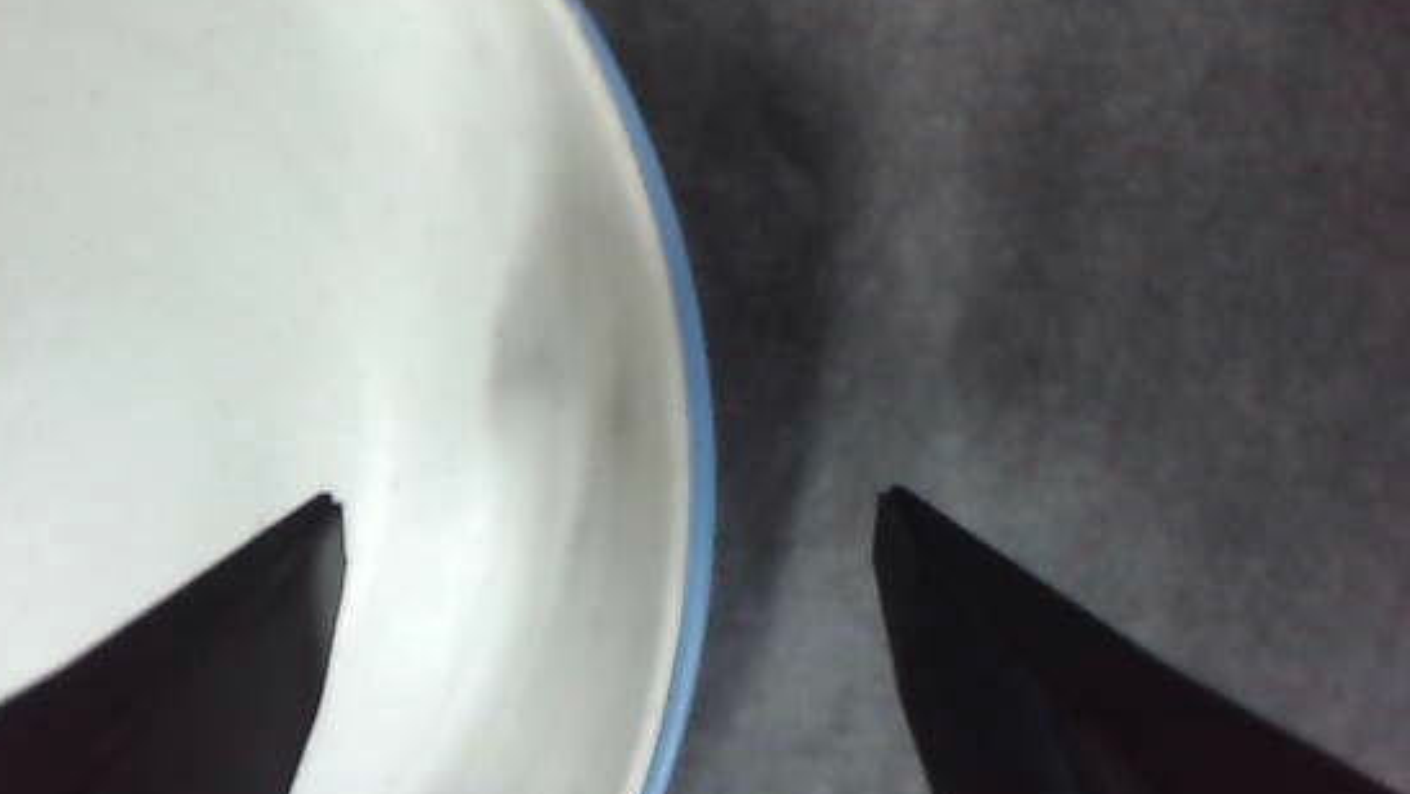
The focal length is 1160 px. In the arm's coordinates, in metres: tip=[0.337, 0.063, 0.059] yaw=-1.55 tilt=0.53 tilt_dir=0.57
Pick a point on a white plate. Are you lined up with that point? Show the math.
White plate: pixel (215, 189)
Where the gripper would land: (639, 517)
Gap right in the picture ~ -0.066 m
Gap up in the picture ~ 0.040 m
Picture right, in the arm's axes = (cos(yaw), sin(yaw)) = (cos(-1.55), sin(-1.55)) = (0.021, -1.000)
Picture up, in the arm's axes = (-sin(yaw), cos(yaw)) = (1.000, 0.021)
Move = gap right * picture right + gap up * picture up = -0.066 * (0.021, -1.000) + 0.040 * (1.000, 0.021) = (0.039, 0.067) m
New position = tip + move = (0.337, 0.063) + (0.039, 0.067) = (0.376, 0.130) m
Length of the move = sqrt(0.039**2 + 0.067**2) = 0.078 m
Lined up (within 0.02 m)? 0.078 >= 0.02, so no
